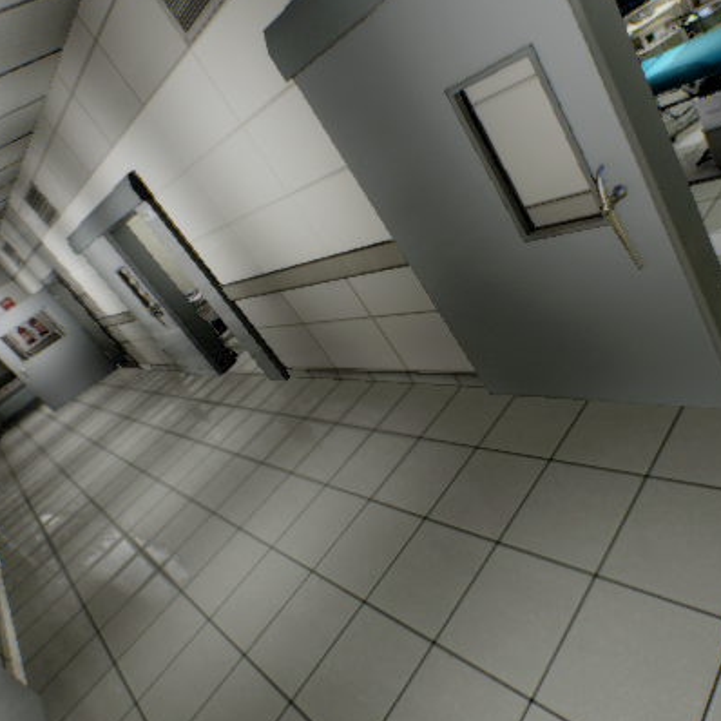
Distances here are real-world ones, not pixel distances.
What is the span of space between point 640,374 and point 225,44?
2749mm

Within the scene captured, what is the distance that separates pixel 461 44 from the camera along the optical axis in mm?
2076

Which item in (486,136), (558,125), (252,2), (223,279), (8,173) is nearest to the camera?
(558,125)

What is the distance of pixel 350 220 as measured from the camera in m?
3.44

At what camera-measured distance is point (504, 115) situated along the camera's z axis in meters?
2.25

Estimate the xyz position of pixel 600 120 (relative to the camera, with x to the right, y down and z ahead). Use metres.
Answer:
(0.84, -0.84, 1.92)

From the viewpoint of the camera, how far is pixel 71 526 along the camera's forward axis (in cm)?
608

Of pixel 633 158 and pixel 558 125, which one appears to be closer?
pixel 633 158

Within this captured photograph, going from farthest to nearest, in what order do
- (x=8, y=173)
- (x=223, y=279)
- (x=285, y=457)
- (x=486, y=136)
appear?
(x=8, y=173), (x=223, y=279), (x=285, y=457), (x=486, y=136)

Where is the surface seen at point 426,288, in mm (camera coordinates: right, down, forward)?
(388, -419, 3275)

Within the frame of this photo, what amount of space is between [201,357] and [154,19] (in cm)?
453

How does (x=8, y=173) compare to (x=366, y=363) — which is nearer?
(x=366, y=363)

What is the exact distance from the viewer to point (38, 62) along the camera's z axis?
430 cm

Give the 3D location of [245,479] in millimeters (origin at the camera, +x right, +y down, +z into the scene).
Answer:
(-874, 901, 4645)

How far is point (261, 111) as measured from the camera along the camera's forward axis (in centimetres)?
329

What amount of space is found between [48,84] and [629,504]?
17.5 ft

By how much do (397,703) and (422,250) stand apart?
2.05m

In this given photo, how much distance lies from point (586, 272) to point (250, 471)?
3.16 metres

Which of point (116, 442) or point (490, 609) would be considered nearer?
point (490, 609)

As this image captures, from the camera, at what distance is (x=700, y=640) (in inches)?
71.7

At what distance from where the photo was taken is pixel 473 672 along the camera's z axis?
2.21 metres

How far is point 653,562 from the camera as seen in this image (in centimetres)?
211

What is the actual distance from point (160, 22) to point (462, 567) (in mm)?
3413
